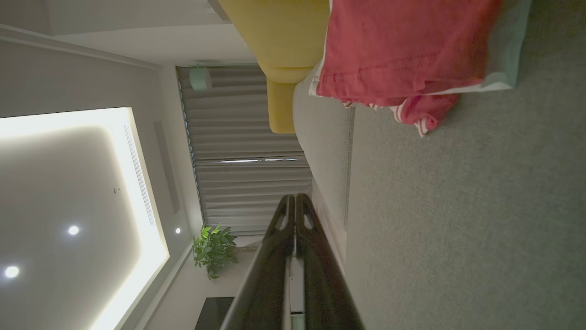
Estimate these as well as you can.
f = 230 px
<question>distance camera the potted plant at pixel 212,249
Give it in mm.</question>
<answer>3335 mm from the camera.</answer>
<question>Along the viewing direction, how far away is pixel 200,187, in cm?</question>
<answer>Somewhere near 393.7 cm.</answer>
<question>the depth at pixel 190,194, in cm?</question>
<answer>Roughly 391.9 cm from the viewpoint.</answer>
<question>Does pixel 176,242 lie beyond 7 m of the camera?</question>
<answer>No</answer>
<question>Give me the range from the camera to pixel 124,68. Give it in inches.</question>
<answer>Estimated at 101.6 in.</answer>
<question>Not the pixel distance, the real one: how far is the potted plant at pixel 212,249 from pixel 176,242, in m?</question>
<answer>Around 0.829 m, point to point.</answer>
